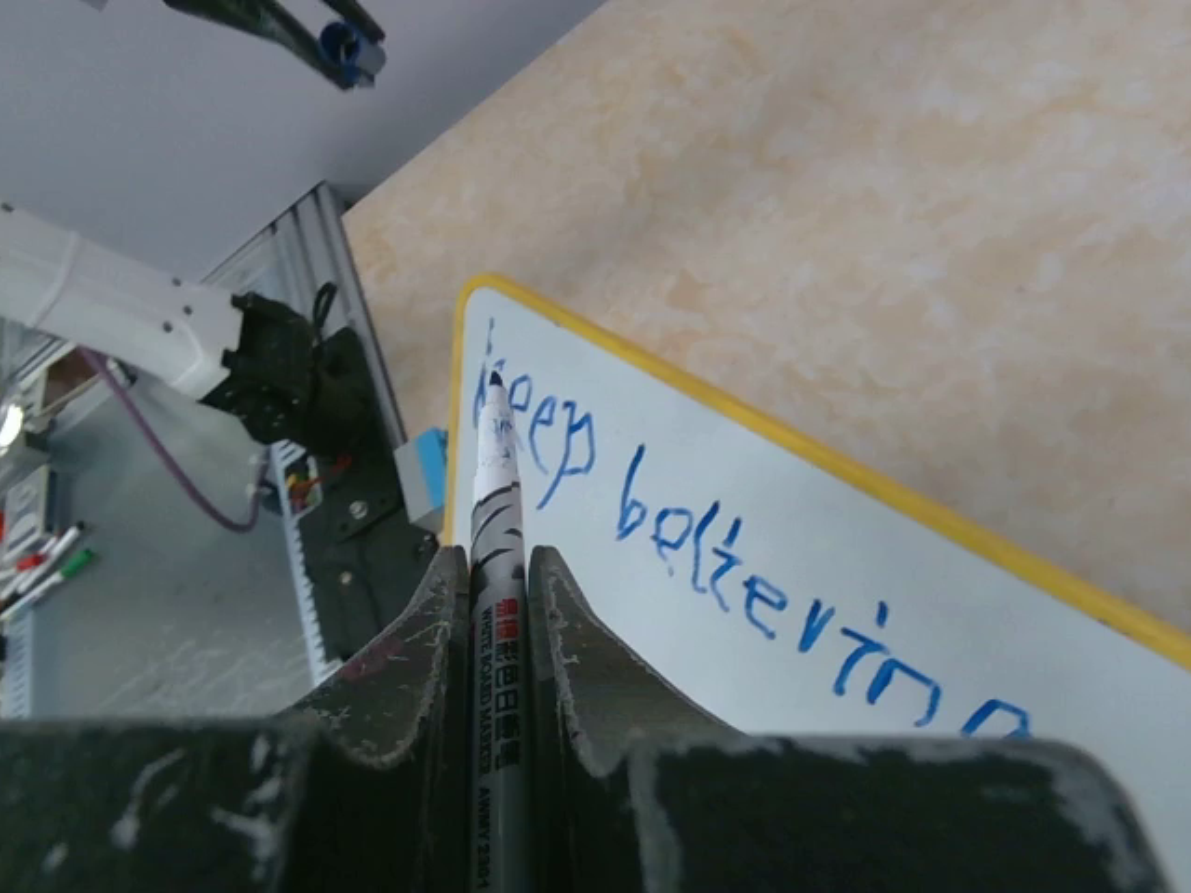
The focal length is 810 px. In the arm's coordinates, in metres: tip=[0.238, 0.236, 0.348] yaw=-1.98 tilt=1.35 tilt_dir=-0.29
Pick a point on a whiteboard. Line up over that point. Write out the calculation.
Whiteboard: pixel (829, 609)
Spot straight below the gripper: (816, 741)
Gap right in the image ≈ 0.037 m
Gap up in the image ≈ 0.022 m
Image right, in the arm's axes = (cos(yaw), sin(yaw)) = (cos(-1.98), sin(-1.98)) = (-0.398, -0.917)
Image up, in the arm's axes = (-sin(yaw), cos(yaw)) = (0.917, -0.398)
Move = gap right · image right + gap up · image up = 0.037 · (-0.398, -0.917) + 0.022 · (0.917, -0.398) = (0.005, -0.043) m
Goal = tip + move = (0.238, 0.236) + (0.005, -0.043) = (0.243, 0.193) m
Distance to move = √(0.005² + (-0.043)²) = 0.043 m
Lined up before the move (within 0.02 m)? 0.043 ≥ 0.02, so no
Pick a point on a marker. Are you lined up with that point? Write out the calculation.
Marker: pixel (488, 568)
Spot straight below the gripper: (816, 741)
Gap right in the image ≈ 0.006 m, after correcting for the viewing angle (in raw pixels, the point is left of the landing spot)
Gap up in the image ≈ -0.007 m, after correcting for the viewing angle (in raw pixels, the point is above the landing spot)
Image right, in the arm's axes = (cos(yaw), sin(yaw)) = (cos(-1.98), sin(-1.98)) = (-0.398, -0.917)
Image up, in the arm's axes = (-sin(yaw), cos(yaw)) = (0.917, -0.398)
Move = gap right · image right + gap up · image up = 0.006 · (-0.398, -0.917) + (-0.007) · (0.917, -0.398) = (-0.009, -0.003) m
Goal = tip + move = (0.238, 0.236) + (-0.009, -0.003) = (0.229, 0.233) m
Distance to move = √((-0.009)² + (-0.003)²) = 0.009 m
Lined up (within 0.02 m)? 0.009 < 0.02, so yes
